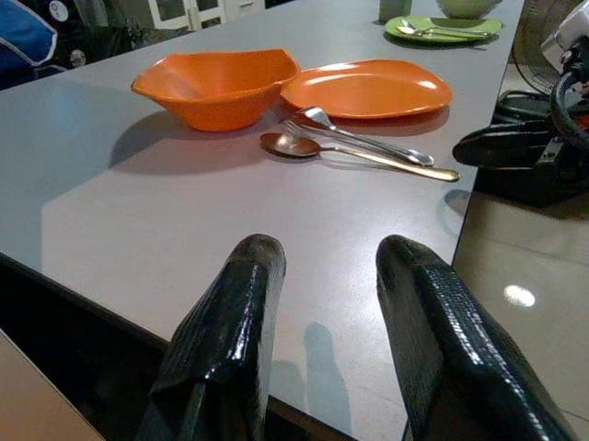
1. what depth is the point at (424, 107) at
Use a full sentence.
The camera's distance to the point at (424, 107) comes out to 15.9 inches.
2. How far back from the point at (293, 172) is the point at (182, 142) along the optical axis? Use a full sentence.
With the point at (293, 172) set to zero depth, the point at (182, 142) sits at 2.4 inches.
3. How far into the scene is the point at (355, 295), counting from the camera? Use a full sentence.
The camera sees the point at (355, 295) at a depth of 8.9 inches.
